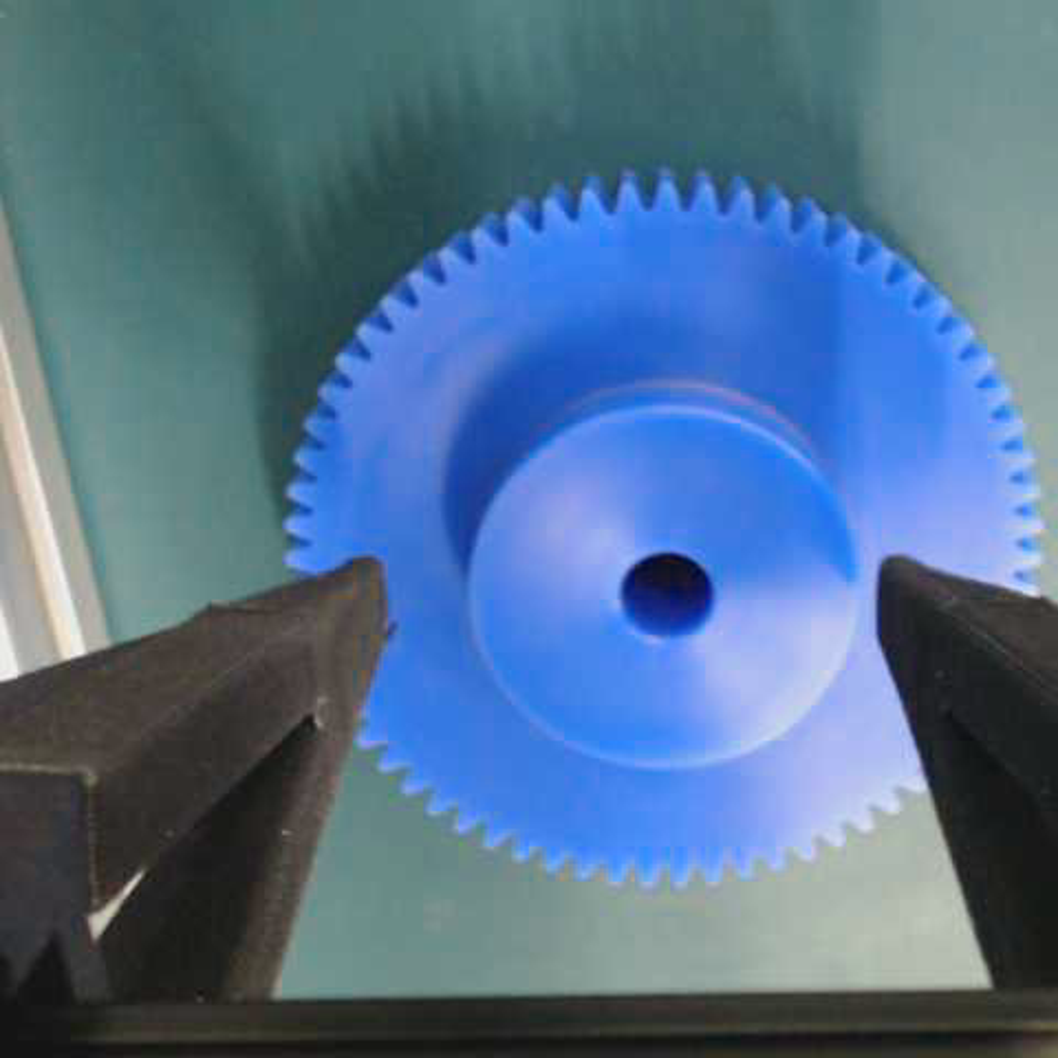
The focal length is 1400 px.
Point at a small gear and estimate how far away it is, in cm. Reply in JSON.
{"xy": [664, 519], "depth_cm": 17.8}
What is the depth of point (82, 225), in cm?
18.8
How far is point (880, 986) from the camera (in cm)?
23.6
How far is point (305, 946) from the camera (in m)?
0.230
